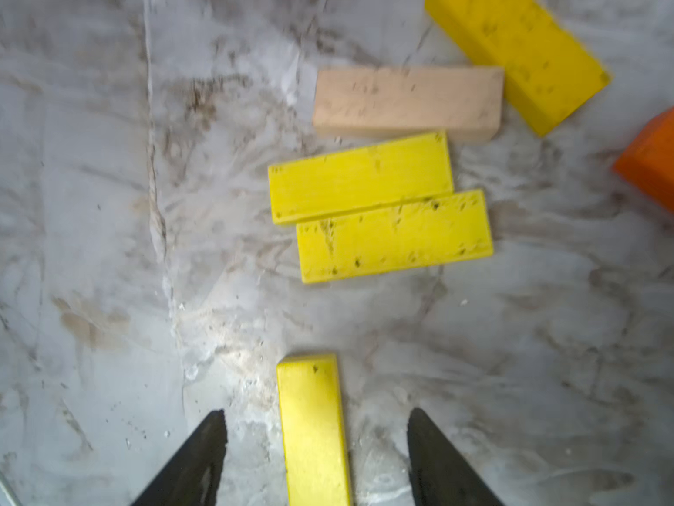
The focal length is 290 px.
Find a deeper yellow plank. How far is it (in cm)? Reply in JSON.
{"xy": [435, 231], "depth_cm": 13.7}
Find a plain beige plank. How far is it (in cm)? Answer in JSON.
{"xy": [385, 102], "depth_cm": 14.7}
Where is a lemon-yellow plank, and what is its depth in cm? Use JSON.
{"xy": [397, 171], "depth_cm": 14.3}
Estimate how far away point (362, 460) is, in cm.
14.9
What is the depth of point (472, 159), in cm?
15.1
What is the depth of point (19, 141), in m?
0.199
